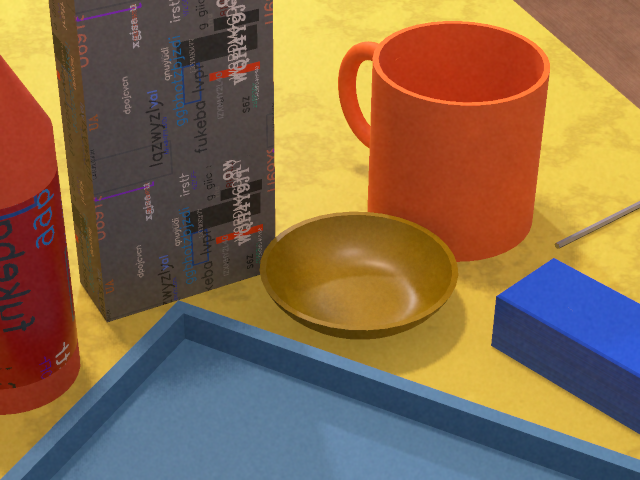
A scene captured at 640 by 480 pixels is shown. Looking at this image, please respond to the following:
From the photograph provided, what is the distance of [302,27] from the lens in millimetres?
932

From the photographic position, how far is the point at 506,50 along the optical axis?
73.4 centimetres

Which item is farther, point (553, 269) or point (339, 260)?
point (339, 260)

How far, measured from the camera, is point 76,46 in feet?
1.947

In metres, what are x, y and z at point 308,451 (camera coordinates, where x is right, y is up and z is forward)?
(-0.005, -0.090, 0.603)

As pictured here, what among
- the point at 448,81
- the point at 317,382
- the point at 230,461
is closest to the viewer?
the point at 230,461

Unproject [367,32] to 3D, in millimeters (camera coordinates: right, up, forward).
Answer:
(31, 136, 927)

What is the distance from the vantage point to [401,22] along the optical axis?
0.939 meters

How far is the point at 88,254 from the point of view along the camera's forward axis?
0.672 metres

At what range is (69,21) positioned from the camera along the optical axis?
59.2 cm

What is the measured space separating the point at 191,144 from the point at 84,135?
51 mm

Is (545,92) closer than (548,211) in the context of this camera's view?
Yes

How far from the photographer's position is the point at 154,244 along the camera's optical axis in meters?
0.665

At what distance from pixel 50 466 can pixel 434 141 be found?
0.239 meters

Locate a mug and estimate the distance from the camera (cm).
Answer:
(450,144), 68.0 cm

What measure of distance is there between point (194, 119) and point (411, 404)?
0.528ft

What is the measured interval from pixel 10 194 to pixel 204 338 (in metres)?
0.134

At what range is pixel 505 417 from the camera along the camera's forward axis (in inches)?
23.57
